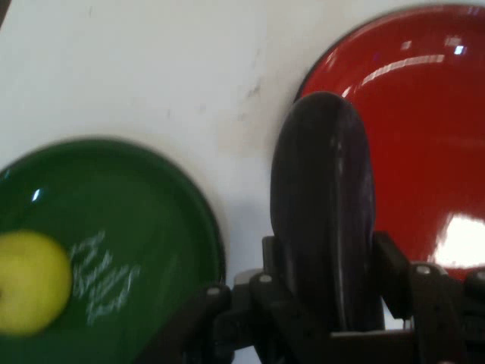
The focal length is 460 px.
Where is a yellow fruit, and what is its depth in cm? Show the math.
Pixel: (30, 282)
Edge pixels: (35, 233), (35, 333)
Apparent span = 333 - 233 = 100 px
Actual span ≈ 7.0 cm
Depth = focal length · actual span / apparent span = 460 · 7.0 / 100 = 32.2 cm
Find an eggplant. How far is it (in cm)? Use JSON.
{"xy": [323, 205], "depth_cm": 17.2}
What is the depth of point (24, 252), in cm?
32.2
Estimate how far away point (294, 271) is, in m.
0.170
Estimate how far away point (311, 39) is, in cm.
40.4
